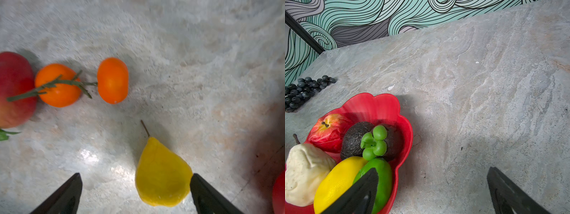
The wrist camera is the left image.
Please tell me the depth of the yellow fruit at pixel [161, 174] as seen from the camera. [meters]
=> 0.106 meters
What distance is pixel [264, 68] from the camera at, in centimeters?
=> 16.9 centimeters
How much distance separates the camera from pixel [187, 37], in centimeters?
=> 15.8 centimeters
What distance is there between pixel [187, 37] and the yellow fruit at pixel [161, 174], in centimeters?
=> 15.2 centimeters
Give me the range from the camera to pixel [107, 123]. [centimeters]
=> 14.6 centimeters
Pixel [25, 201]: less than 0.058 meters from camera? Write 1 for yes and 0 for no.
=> 0
